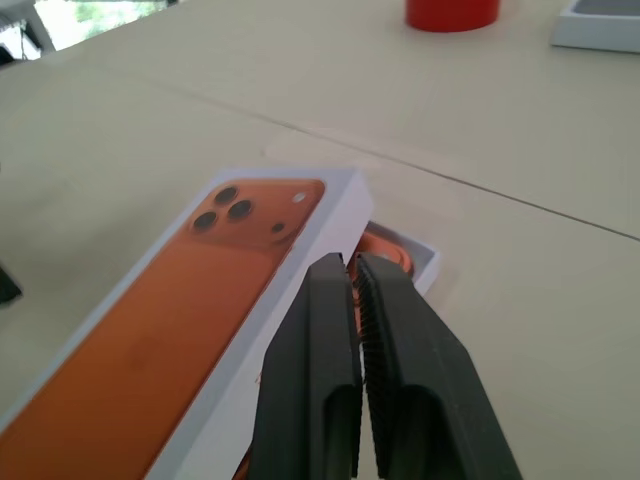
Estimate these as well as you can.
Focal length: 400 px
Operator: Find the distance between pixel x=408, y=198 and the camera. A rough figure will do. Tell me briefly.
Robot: Somewhere near 0.25 m.
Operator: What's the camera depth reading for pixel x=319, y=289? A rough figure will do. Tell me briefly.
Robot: 0.08 m from the camera.
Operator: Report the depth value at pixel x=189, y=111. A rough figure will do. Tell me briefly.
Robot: Somewhere near 0.40 m.
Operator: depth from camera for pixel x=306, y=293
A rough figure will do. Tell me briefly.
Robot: Roughly 0.08 m.
